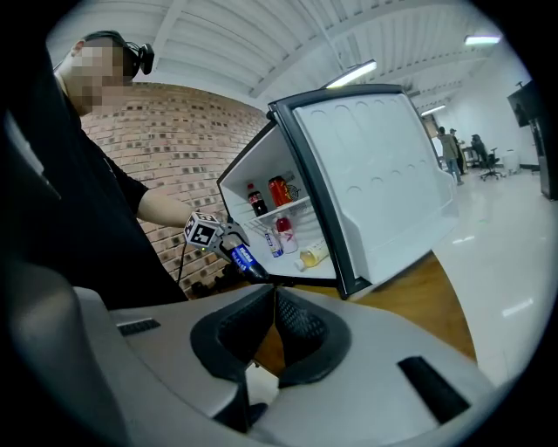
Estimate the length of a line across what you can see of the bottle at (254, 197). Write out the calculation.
True span ~ 15.2 cm
Edge pixels: (248, 185), (263, 214)
Apparent span = sqrt((263 - 248)**2 + (214 - 185)**2) = 33 px
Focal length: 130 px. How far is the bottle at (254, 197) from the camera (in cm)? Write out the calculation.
Distance = focal length * true span / apparent span = 130 * 15.2 / 33 = 59.9 cm
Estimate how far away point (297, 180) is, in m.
0.517
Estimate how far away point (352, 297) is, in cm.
27.1
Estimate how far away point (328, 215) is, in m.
0.237
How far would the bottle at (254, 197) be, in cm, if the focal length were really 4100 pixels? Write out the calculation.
Distance = focal length * true span / apparent span = 4100 * 15.2 / 33 = 1888.5 cm
